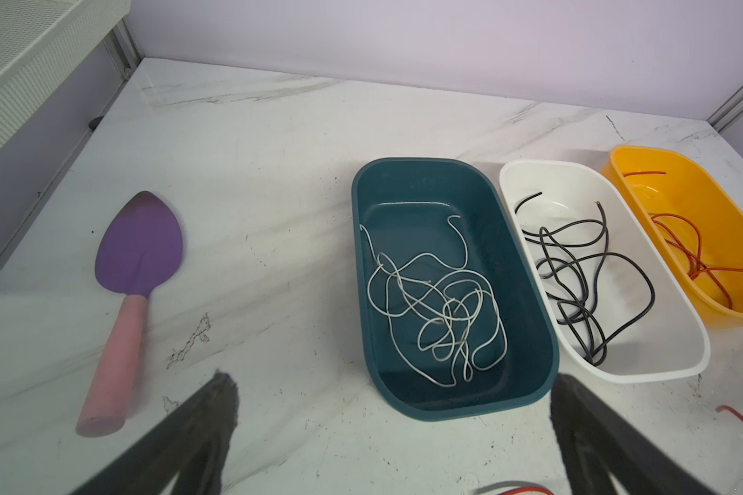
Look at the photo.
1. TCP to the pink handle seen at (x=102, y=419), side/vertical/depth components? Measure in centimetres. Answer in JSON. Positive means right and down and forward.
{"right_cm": -19.5, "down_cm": 12.1, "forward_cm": 7.1}
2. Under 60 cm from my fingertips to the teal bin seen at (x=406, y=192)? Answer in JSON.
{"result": true}
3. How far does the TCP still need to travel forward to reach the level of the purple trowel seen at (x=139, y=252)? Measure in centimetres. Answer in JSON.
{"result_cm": 19.9}
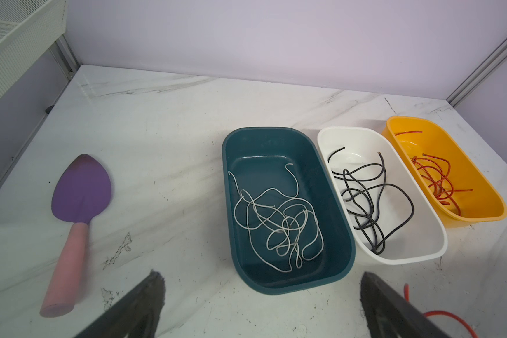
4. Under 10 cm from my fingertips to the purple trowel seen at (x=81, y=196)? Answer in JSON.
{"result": false}
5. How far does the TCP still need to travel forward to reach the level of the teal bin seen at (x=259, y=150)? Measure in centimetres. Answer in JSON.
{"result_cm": 29.8}
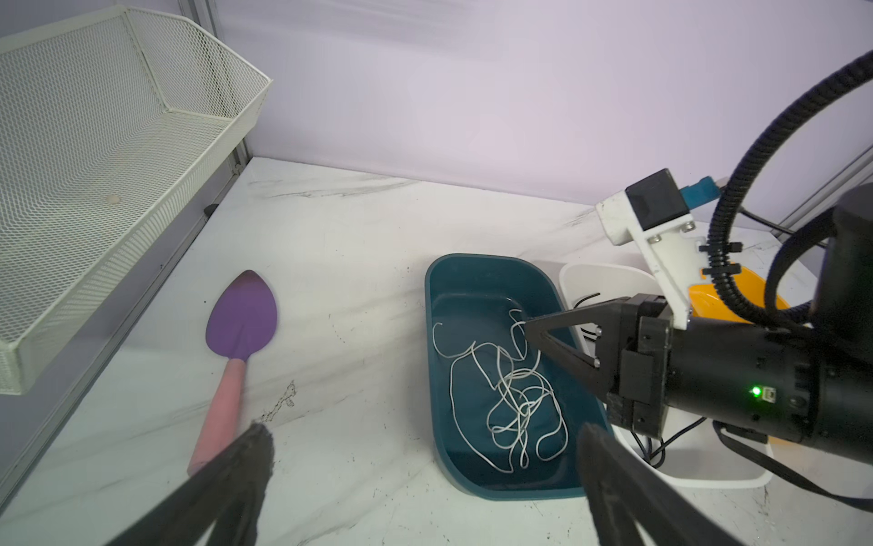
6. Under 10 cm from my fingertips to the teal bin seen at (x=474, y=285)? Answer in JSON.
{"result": false}
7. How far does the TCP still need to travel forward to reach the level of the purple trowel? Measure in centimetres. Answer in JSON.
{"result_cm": 22.1}
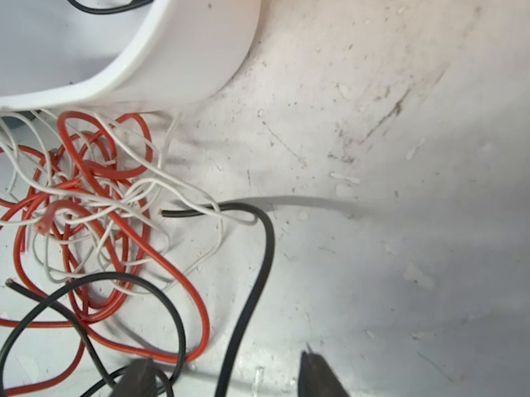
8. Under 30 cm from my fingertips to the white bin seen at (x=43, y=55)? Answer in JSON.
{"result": true}
